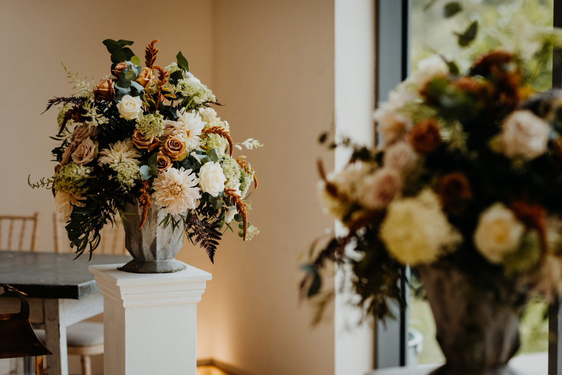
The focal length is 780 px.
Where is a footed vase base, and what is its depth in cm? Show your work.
Location: (153, 266)
Opposite edges: (117, 267), (185, 265)
Span in pixels = √((185 - 117)² + (267 - 265)²) = 68 px
Real span ≈ 15.9 cm
Distance = focal length × real span / span in pixels = 780 × 15.9 / 68 = 182.4 cm
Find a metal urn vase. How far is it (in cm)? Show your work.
Location: (152, 241)
Opposite edges: (135, 205), (164, 273)
Span in pixels = √((164 - 135)² + (273 - 205)²) = 74 px
Real span ≈ 17.3 cm
Distance = focal length × real span / span in pixels = 780 × 17.3 / 74 = 182.4 cm
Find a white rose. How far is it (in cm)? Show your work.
Location: (498, 233)
Opposite edges: (491, 262), (503, 204)
Span in pixels = √((503 - 491)² + (262 - 204)²) = 59 px
Real span ≈ 8.8 cm
Distance = focal length × real span / span in pixels = 780 × 8.8 / 59 = 116.3 cm
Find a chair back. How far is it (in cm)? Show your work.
Location: (105, 242)
Opposite edges: (53, 233), (124, 242)
Span in pixels = √((124 - 53)² + (242 - 233)²) = 72 px
Real span ≈ 32.7 cm
Distance = focal length × real span / span in pixels = 780 × 32.7 / 72 = 354.3 cm
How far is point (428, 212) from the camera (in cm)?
118.1
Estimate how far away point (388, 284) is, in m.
1.31
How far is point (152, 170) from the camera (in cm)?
171.0
